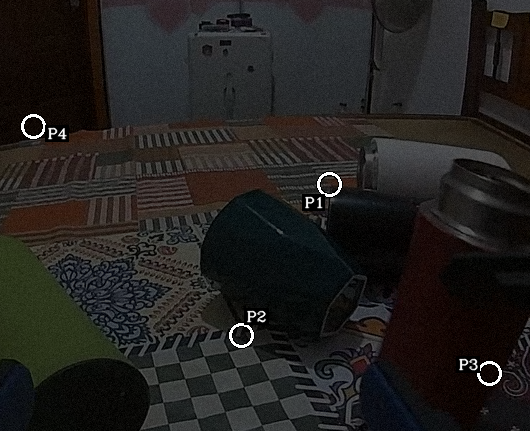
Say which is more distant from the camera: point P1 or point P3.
point P1
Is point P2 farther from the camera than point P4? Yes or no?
no
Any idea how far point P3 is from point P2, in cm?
~16 cm
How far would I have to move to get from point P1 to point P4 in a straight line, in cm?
~226 cm
